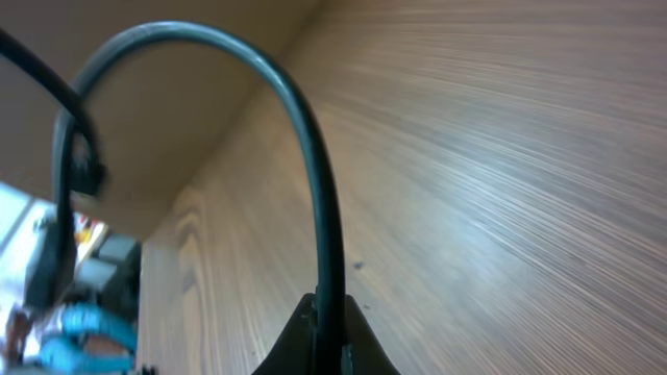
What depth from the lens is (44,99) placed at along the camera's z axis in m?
0.616

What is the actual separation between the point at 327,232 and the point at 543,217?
0.208 meters

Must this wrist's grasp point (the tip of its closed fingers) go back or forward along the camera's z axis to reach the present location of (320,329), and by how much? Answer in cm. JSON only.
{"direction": "back", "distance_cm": 1.9}

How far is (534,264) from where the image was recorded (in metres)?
0.219

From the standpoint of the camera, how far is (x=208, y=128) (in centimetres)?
76.4

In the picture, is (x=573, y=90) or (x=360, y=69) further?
(x=360, y=69)

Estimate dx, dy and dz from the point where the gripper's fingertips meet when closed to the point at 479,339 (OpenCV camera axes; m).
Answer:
(0.099, 0.066, 0.126)

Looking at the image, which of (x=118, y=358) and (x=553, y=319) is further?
(x=118, y=358)

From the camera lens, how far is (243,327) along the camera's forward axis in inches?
15.74

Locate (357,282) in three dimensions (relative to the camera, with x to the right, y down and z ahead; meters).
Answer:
(0.026, 0.088, 0.311)

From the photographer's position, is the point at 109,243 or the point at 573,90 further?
the point at 109,243

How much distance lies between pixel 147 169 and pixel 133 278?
1.734m

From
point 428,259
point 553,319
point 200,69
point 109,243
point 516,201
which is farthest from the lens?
point 109,243

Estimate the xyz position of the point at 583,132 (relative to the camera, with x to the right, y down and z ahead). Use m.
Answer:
(0.178, -0.038, 0.235)

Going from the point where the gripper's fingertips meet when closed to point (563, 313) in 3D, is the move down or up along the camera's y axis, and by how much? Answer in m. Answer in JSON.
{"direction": "down", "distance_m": 0.039}

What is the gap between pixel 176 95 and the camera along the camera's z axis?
705 millimetres

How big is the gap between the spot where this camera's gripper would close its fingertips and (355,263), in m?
0.235

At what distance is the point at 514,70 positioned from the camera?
0.299 m

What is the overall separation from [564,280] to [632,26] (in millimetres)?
195

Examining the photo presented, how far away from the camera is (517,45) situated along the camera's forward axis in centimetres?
30.9

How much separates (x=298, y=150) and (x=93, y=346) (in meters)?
2.144

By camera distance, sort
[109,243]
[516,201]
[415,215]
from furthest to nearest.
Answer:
1. [109,243]
2. [415,215]
3. [516,201]

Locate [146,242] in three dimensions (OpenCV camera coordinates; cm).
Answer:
(-44.4, 13.4, 81.3)

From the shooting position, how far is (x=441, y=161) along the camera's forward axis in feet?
1.013

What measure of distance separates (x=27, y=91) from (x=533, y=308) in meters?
0.814

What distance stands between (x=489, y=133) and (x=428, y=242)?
0.106 metres

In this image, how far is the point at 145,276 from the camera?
713 millimetres
